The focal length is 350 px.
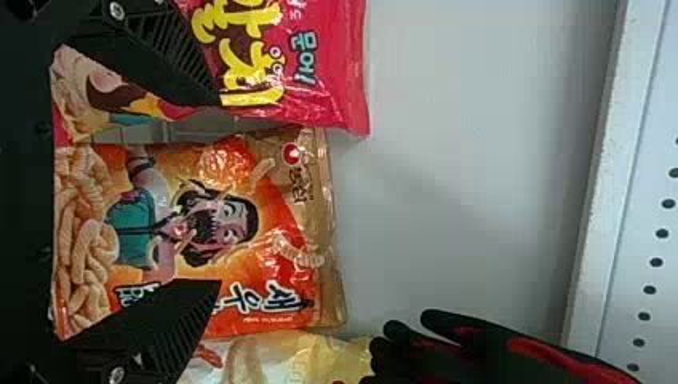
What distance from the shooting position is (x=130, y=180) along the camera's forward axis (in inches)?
9.34

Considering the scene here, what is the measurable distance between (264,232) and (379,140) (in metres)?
0.107

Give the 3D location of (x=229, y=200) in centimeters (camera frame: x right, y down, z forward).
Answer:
(-8.1, 0.7, 24.5)

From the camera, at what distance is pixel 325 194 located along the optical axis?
0.837 feet

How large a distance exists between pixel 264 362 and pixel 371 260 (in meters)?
0.116

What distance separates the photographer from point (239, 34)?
20.0 cm

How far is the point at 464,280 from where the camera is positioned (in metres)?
0.254

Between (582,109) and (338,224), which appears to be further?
(338,224)

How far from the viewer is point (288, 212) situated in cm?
24.8

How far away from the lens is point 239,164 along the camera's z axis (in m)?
0.251

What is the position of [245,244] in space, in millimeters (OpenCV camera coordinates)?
(-70, 38, 245)

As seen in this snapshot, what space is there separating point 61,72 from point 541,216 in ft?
1.021

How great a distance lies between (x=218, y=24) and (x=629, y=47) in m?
0.221

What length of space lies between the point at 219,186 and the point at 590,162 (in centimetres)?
24.2

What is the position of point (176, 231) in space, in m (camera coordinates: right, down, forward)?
(-0.115, 0.028, 0.238)

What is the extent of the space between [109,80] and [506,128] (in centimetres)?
24.4

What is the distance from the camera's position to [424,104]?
0.240m

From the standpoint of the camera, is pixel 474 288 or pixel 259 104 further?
pixel 474 288

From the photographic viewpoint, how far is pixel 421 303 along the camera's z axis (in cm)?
26.9

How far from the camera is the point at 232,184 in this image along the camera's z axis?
0.247m

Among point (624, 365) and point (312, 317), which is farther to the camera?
point (312, 317)
